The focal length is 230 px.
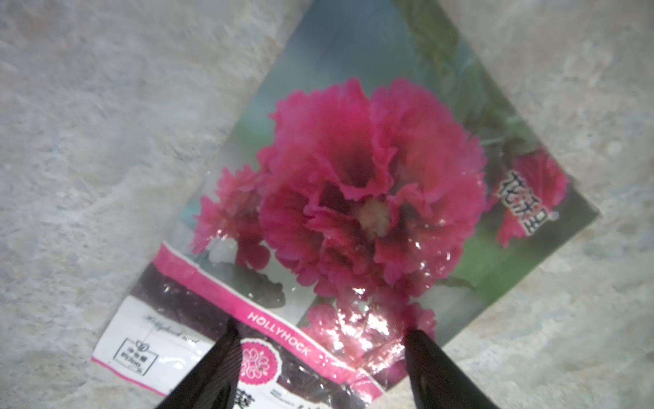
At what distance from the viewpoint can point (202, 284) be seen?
91 millimetres

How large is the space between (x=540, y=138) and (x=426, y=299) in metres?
0.069

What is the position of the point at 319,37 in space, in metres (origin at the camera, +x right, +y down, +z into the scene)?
(-0.001, -0.047, 0.068)

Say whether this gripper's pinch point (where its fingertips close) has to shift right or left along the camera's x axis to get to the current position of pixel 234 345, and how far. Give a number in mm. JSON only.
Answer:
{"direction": "left", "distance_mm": 34}

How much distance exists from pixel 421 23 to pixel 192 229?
0.098 metres

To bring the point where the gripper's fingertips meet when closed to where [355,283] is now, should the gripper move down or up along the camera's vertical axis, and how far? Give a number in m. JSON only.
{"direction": "up", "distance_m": 0.023}

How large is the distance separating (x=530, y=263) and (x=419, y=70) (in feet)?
0.278

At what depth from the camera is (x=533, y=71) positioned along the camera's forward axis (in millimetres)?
73

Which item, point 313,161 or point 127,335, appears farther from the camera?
point 127,335

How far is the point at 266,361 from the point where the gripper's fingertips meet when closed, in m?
0.029

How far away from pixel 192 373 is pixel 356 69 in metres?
0.101

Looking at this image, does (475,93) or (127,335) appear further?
(127,335)

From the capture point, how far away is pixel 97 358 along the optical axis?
0.340ft

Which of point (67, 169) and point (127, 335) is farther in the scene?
point (127, 335)

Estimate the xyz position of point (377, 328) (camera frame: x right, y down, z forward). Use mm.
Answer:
(24, 48, 98)

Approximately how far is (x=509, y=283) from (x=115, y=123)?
6.14 inches

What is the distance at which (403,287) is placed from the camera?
93 millimetres

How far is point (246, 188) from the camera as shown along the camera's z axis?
80 millimetres

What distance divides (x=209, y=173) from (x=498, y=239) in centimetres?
11.0

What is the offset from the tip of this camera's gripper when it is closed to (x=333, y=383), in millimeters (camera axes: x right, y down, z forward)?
(5, 26, 12)

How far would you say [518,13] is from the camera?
2.69 inches

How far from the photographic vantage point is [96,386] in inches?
4.28

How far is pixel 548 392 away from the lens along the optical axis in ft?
0.394

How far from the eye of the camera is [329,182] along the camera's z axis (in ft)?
0.260

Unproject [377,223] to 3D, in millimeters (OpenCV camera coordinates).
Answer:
(20, 5, 84)
